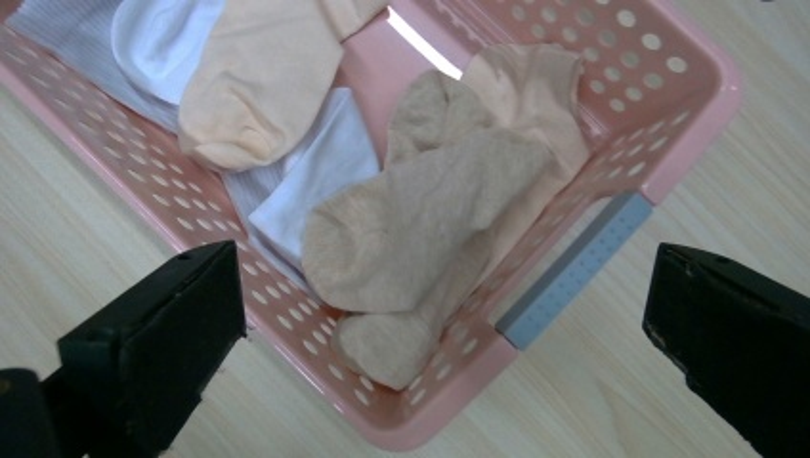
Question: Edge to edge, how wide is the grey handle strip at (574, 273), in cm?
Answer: 1.4 cm

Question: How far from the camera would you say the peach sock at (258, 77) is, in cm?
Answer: 22.7 cm

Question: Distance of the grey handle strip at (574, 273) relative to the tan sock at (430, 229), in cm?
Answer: 7.0 cm

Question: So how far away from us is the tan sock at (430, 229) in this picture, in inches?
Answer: 8.1 in

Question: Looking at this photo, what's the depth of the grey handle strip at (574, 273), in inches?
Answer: 6.5 in

